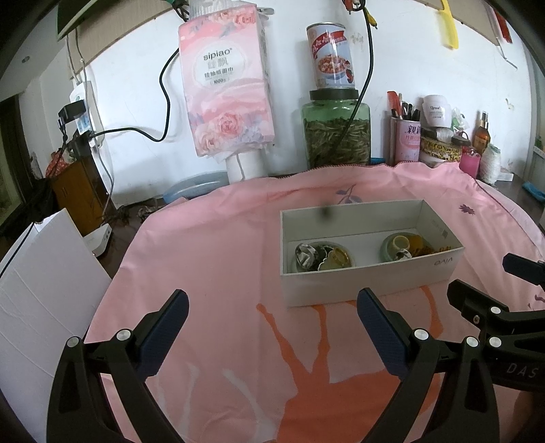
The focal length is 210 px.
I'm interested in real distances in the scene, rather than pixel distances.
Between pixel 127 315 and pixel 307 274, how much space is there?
0.696ft

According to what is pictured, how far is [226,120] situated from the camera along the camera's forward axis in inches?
10.83

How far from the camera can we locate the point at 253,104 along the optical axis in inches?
10.40

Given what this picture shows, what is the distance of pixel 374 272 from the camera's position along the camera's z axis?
0.155 meters

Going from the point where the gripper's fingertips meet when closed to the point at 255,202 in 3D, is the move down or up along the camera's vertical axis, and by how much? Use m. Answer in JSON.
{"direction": "up", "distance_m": 0.080}

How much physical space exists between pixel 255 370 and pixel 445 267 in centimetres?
20.1

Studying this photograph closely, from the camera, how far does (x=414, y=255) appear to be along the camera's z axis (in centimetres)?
18.8

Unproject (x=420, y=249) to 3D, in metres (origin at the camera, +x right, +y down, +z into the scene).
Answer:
(0.164, 0.020, 0.191)

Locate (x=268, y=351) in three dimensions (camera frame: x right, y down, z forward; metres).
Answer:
(-0.004, 0.100, 0.154)

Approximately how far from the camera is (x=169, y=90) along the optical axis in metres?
0.312

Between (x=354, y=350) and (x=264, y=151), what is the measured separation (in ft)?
1.006

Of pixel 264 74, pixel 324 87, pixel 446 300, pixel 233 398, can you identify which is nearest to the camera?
pixel 233 398

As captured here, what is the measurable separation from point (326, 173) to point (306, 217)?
0.347 ft

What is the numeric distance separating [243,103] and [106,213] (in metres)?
0.498

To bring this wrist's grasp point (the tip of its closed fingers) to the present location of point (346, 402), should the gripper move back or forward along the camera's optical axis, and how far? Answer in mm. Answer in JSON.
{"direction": "back", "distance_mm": 23}

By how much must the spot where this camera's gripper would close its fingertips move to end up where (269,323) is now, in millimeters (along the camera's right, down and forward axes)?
(-3, 48, 45)

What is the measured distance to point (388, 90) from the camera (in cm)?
30.8

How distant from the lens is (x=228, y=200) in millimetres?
329

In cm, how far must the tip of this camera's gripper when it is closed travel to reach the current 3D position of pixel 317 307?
7.4

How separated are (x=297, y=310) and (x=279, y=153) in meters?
0.327

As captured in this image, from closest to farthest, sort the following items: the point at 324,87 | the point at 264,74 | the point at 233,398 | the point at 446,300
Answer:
the point at 233,398
the point at 446,300
the point at 264,74
the point at 324,87

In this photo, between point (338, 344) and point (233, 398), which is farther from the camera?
point (338, 344)

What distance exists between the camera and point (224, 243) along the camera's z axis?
0.271 meters

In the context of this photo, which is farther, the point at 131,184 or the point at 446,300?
the point at 131,184

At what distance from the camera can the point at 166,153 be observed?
407mm

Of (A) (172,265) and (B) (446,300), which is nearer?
(B) (446,300)

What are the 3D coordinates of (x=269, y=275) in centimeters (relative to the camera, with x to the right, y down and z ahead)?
(-0.3, 4.7, 22.0)
